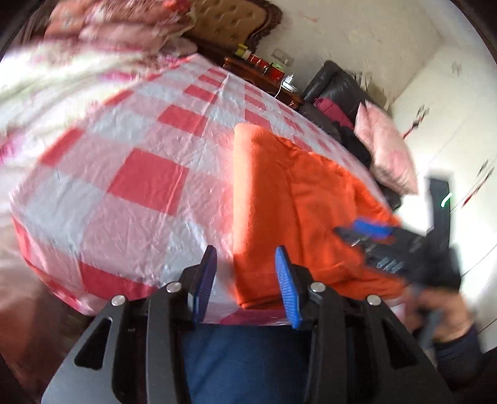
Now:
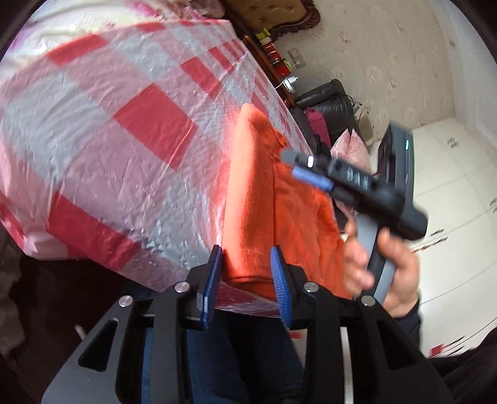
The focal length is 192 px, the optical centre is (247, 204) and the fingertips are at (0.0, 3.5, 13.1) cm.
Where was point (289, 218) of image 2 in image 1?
[316, 220]
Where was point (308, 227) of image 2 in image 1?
[344, 220]
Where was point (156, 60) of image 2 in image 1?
[132, 126]
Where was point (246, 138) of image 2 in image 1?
[242, 158]
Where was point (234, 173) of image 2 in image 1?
[236, 197]
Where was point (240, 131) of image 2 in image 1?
[237, 153]
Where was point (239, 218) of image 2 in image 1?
[243, 243]
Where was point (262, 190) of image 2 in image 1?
[273, 202]
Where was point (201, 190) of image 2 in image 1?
[205, 226]
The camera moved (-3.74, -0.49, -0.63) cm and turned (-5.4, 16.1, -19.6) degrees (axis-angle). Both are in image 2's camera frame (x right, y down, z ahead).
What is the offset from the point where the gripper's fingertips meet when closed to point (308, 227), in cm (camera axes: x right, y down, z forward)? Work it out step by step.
Match in image 1: (344, 220)
Lens distortion: too large to triangulate
Estimated depth ≈ 28.1 cm
Right of the camera ≈ 9.4 cm
Down from the camera ≈ 3.4 cm
From the fingertips = (right, down, depth) - fingertips = (9.4, 3.4, 28.1) - (0.0, 3.5, 13.1) = (9.4, -0.1, 15.0) cm
Is that point where the fingertips would close? no
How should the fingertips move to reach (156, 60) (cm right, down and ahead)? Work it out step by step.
Match in image 1: (132, 126)
Lens distortion: large, but it has little effect on this depth
Without the rotation = (132, 126) rotated by (5.4, -16.1, 19.6) degrees = (82, 26)
Shift in x = 82 - 156 = -74 px
Pixels from centre = 82 - 247 = -165 px
Depth = (focal length × move right - pixels from centre × move ahead) / shift = (192 × (-3.74) - (-165) × (-0.63)) / (-74) = (-718.08 - 103.95) / (-74) = -822.03 / (-74) = 11.1 cm
Right of the camera ≈ -7.5 cm
Down from the camera ≈ -11.8 cm
From the fingertips = (right, down, depth) - fingertips = (-7.5, -11.8, 11.1) - (0.0, 3.5, 13.1) = (-7.5, -15.3, -2.0) cm
Is that point where the fingertips would close? no
